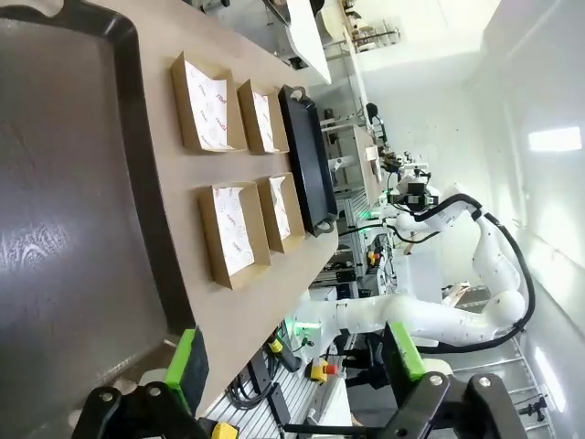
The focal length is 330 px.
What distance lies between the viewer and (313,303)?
1041 mm

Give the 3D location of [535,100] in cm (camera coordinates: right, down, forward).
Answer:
(245.5, -125.0, 253.6)

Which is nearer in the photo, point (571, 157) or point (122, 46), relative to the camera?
point (122, 46)

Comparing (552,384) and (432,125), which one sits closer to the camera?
(552,384)

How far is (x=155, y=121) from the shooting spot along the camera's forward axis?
0.369 m

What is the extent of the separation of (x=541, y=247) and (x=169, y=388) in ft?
13.171

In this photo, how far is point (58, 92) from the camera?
236mm

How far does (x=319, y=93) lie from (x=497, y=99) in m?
2.299

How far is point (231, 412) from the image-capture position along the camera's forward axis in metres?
0.638

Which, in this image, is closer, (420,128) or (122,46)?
(122,46)

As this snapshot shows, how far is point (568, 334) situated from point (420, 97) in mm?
3370

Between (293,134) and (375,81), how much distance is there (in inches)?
147.54

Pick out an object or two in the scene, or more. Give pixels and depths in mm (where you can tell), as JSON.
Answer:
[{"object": "black tray", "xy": [306, 147]}, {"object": "boxes", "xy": [211, 101], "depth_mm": 488}, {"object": "brown tray", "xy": [64, 183], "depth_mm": 241}]

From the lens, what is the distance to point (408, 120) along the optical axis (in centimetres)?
407.4

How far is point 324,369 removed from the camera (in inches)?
42.54

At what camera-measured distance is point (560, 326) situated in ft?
8.305

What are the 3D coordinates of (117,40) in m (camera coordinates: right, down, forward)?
(-0.196, -0.206, 0.297)

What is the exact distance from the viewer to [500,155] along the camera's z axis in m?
3.669
